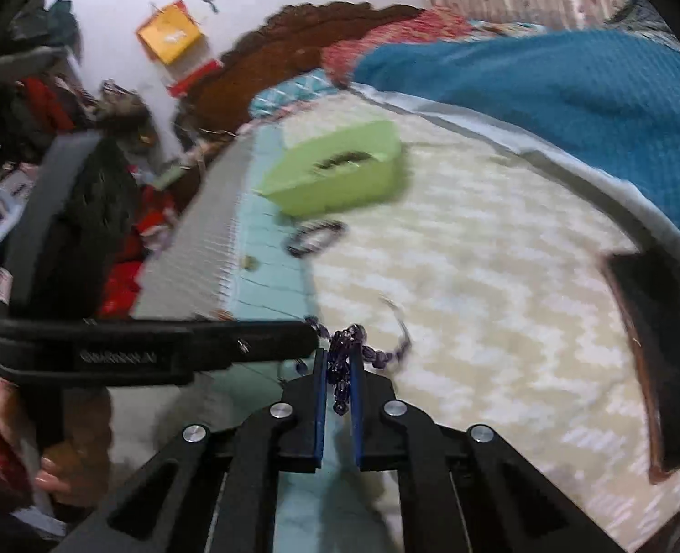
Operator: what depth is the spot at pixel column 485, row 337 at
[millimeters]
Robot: about 142 mm
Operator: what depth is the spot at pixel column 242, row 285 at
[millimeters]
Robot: about 263 mm
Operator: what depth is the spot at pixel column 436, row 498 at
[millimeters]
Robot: about 43 mm
